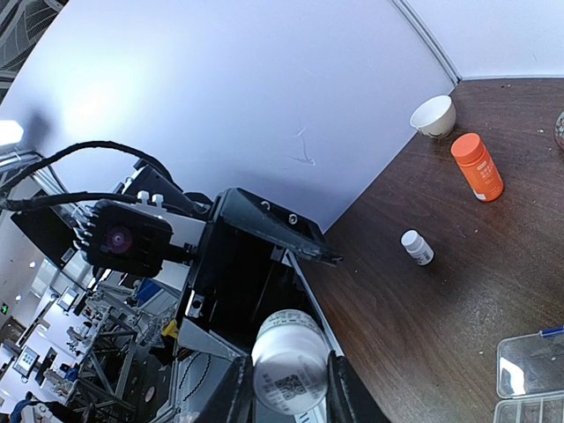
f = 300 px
Let me know the depth of pixel (144, 72). (in meters) Round it.

0.61 m

Figure out whether pixel (212, 145) or pixel (391, 337) is nearer the camera.

Pixel (391, 337)

What is the direct line distance between pixel (122, 219) and pixel (354, 205) (meters)? Round it.

0.64 m

distance camera pixel (354, 205)
(in meters) Round it.

0.73 m

How do pixel (223, 187) and pixel (122, 219) compare, which is closer to the camera?

Pixel (122, 219)

